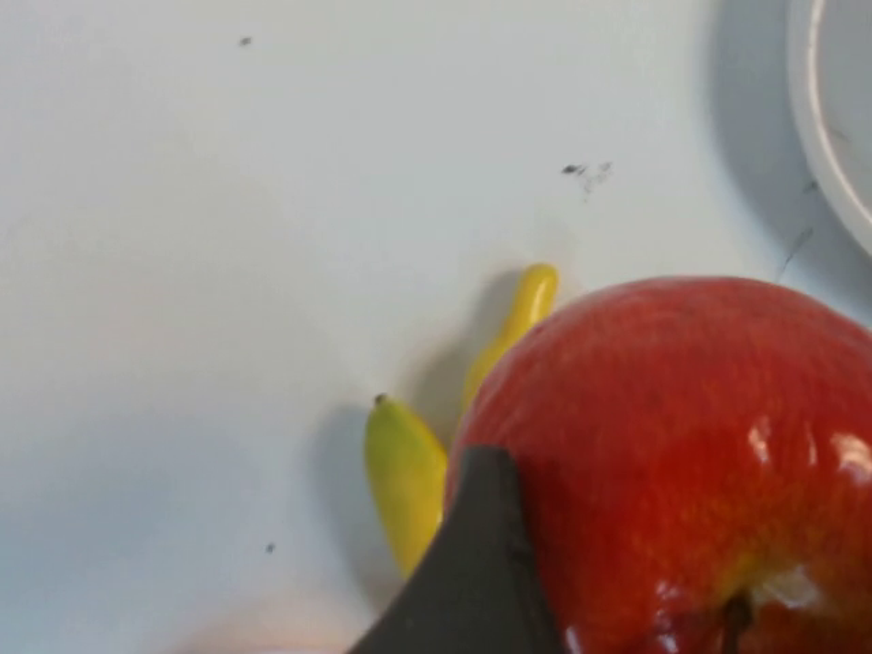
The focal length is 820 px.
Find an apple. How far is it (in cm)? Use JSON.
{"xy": [679, 504], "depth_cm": 10.1}
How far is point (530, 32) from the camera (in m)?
0.290
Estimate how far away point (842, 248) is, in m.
0.282
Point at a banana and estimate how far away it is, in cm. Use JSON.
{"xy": [406, 459], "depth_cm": 27.8}
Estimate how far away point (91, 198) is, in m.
0.319
